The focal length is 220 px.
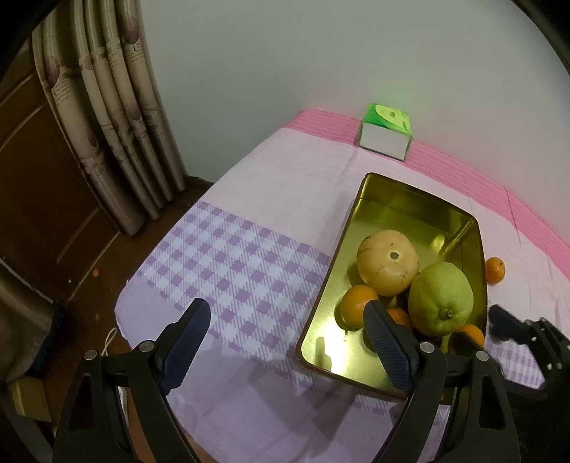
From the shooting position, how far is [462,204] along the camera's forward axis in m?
0.292

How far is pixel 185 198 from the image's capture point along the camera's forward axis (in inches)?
40.34

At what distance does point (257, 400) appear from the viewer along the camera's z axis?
0.158 m

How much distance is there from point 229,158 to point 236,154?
5.3cm

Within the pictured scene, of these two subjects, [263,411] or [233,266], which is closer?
[263,411]

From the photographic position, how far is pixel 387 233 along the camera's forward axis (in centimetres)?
19.8

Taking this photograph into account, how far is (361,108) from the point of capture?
0.425m

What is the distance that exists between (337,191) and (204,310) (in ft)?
0.832

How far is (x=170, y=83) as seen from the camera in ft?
1.917

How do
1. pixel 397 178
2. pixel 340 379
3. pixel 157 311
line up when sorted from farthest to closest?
pixel 397 178, pixel 157 311, pixel 340 379

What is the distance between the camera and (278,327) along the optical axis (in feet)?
0.649

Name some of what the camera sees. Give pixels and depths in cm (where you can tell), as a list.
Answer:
- big green fruit (440, 299): 13.0 cm
- pale tan round fruit (387, 262): 18.2 cm
- gold metal tray (342, 242)

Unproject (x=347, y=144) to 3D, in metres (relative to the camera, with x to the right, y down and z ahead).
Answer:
(0.120, -0.184, 0.379)

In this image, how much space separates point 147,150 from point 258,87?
1.869ft

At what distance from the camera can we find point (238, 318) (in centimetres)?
20.3

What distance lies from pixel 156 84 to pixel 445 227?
3.432 feet

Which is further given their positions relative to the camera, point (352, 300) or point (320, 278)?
point (320, 278)

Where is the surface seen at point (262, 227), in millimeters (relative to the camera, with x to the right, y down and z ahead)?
(-28, -16, 265)
